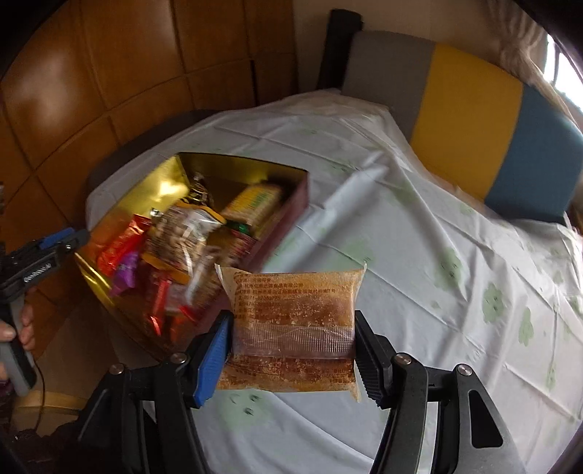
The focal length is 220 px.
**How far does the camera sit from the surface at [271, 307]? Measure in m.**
0.102m

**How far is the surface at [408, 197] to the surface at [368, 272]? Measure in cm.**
15.9cm

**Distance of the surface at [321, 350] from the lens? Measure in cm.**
9.3cm

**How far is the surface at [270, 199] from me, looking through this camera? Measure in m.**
0.284m

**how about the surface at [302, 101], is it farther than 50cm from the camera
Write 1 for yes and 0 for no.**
1

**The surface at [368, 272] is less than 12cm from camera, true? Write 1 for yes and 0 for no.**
0

